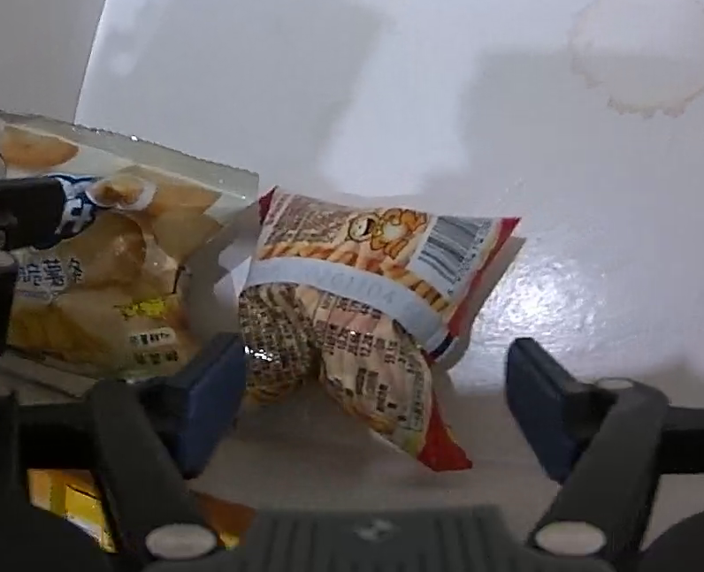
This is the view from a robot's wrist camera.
| more remote of the point at <68, 423> and the point at <248, 131> | point at <248, 131> |
| the point at <14, 23> → the point at <564, 245> length (cm) | 22 |
| distance camera to the point at <14, 23> (cm) | 22 |
| direct distance the point at <478, 268>–the point at <26, 420> (cm) | 13 |
| the point at <248, 131> to the point at <68, 423> straight line (cm) | 18 |
| range to the point at <26, 420> (cm) | 9 |
| measured depth of the point at <552, 202> (cm) | 21 |
